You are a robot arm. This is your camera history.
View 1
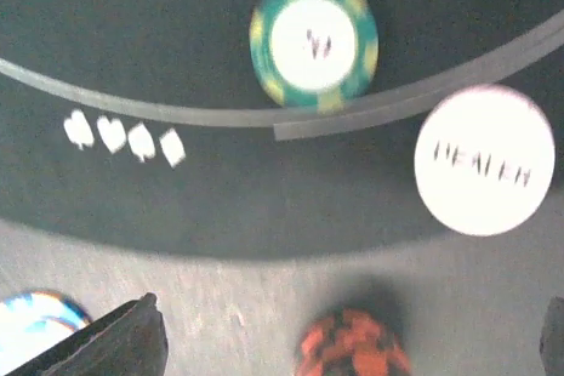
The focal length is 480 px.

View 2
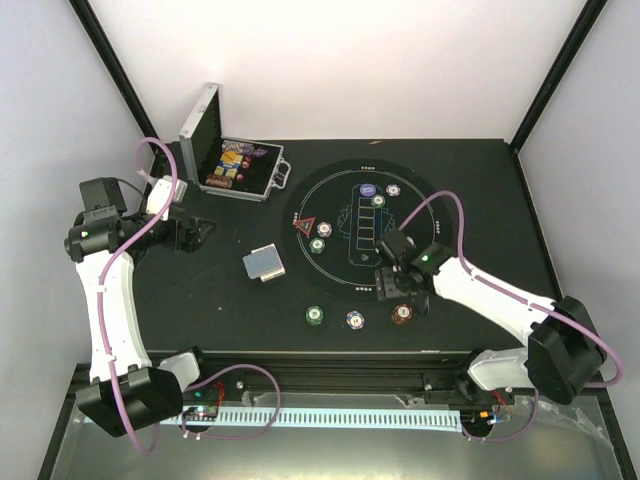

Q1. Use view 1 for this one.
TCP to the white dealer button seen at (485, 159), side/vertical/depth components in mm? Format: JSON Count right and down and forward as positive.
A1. {"right_mm": 45, "down_mm": -1, "forward_mm": 74}

